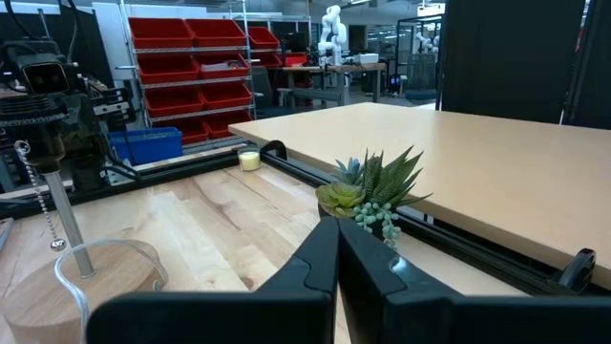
<question>What distance separates point x=45, y=247 from the camera? Round it.</question>
<answer>0.4 metres</answer>
<question>I want to know how far point x=147, y=118 is from the camera. Round it.</question>
<answer>3.0 metres</answer>
<question>So which is further, point x=284, y=66 or point x=457, y=66?</question>
<answer>point x=284, y=66</answer>
<question>In this picture, how far from the camera is point x=181, y=63? Round it.</question>
<answer>3.1 metres</answer>
<question>Point x=94, y=227 is less than 0.2 metres from camera, true?</question>
<answer>no</answer>
<question>How far does point x=143, y=79 lie from the point of view of this shot? Round it.</question>
<answer>2.9 metres</answer>
